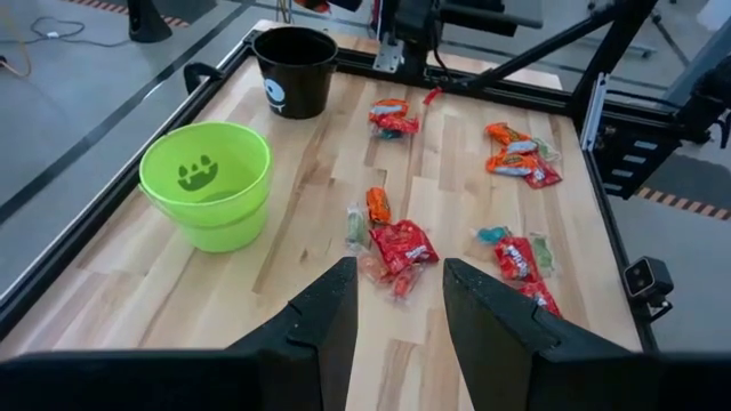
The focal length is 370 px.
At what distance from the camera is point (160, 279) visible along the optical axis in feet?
1.497

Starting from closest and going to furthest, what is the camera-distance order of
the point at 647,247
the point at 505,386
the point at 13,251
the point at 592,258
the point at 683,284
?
the point at 505,386 < the point at 592,258 < the point at 13,251 < the point at 683,284 < the point at 647,247

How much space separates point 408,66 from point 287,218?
1.486ft

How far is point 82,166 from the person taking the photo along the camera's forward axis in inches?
65.32

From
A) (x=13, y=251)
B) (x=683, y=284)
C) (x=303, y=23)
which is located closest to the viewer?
(x=13, y=251)

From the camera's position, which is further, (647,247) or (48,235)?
(647,247)

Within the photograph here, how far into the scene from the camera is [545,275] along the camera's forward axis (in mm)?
517

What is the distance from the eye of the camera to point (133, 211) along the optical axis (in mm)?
519

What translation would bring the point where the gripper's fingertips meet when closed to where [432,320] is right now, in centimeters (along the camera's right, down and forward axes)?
(6.9, 11.9, 34.9)

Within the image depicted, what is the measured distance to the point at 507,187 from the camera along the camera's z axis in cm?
62.8

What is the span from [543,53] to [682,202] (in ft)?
6.277

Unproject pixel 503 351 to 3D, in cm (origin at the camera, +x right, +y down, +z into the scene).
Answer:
(2.5, 2.7, 7.0)

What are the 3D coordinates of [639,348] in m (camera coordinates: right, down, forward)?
(0.339, 0.175, 0.459)

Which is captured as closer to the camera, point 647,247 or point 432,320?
point 432,320

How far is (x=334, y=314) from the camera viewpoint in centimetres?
7.0

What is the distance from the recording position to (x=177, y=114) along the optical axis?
0.641 meters

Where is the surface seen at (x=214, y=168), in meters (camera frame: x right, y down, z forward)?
(-0.219, -0.058, 0.523)

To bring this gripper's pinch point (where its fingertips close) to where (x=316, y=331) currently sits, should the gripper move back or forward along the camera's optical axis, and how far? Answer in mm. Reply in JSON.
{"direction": "back", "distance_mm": 46}

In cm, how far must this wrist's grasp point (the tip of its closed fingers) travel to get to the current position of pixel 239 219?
36.7

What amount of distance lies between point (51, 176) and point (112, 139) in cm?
30.3

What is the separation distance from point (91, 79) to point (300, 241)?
2.301 metres

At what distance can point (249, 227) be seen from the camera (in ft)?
1.554

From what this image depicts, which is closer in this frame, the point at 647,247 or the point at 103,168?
the point at 103,168

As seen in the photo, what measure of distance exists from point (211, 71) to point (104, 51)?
218.4cm

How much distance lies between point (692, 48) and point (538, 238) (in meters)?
4.321

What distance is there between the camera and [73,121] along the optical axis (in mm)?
1845

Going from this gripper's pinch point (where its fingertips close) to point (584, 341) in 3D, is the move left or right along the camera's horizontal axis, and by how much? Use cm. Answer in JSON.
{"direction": "right", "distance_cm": 2.6}
